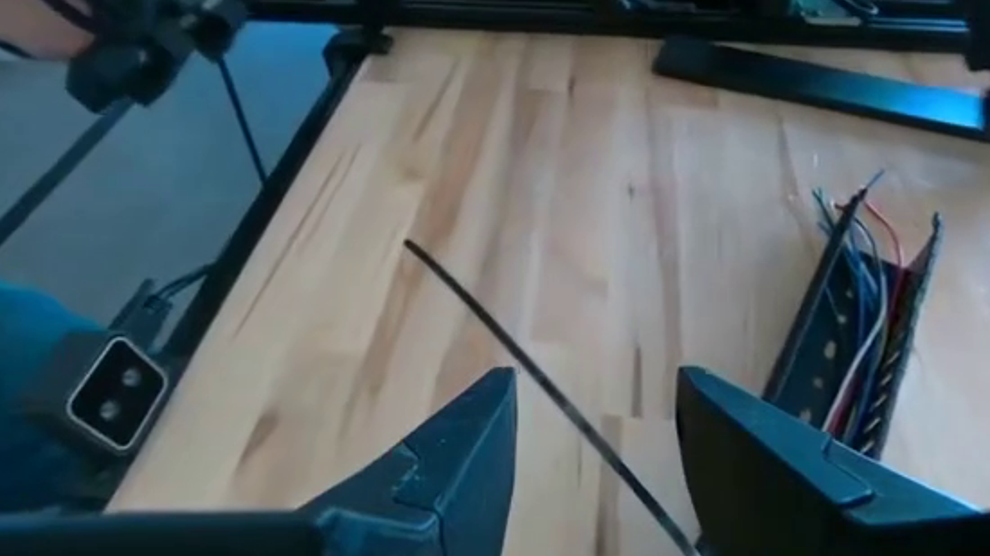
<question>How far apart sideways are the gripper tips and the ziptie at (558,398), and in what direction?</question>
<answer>Roughly 0.3 centimeters to the left.</answer>
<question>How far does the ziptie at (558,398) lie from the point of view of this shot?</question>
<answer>I'd estimate 31.1 centimeters.</answer>
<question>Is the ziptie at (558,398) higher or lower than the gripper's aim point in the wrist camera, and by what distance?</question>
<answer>The ziptie at (558,398) is 10.4 centimeters down.</answer>
